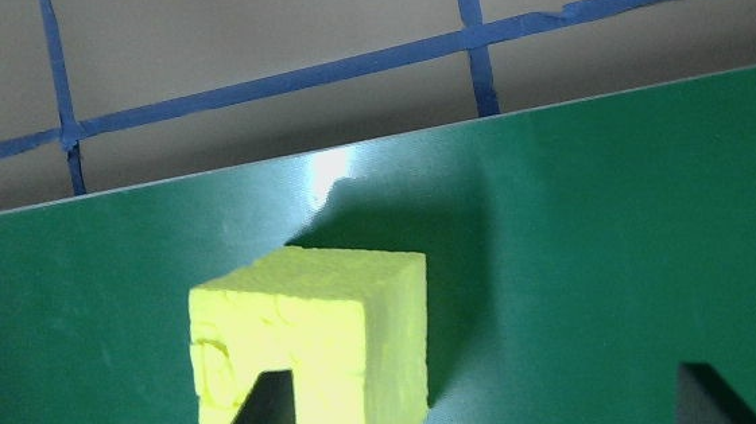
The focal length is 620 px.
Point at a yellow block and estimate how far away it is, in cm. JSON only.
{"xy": [330, 315], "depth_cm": 18.9}
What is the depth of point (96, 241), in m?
0.278
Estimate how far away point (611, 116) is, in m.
0.215
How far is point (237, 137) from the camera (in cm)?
33.2
